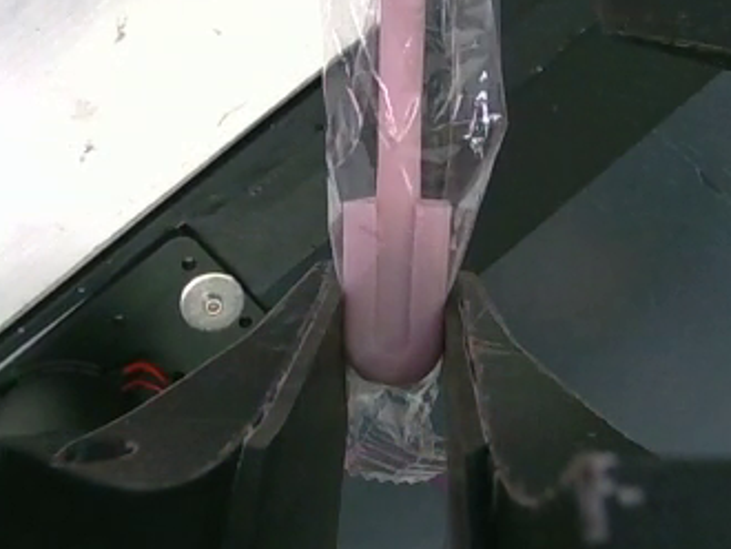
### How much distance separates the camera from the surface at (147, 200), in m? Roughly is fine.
0.39m.

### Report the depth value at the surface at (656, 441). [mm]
534mm.

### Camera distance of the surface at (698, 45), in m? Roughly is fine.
0.16m.

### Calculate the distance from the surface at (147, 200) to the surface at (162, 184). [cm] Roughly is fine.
1cm.

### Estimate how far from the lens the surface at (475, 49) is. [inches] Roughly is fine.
5in.

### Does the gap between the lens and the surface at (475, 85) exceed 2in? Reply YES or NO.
YES.

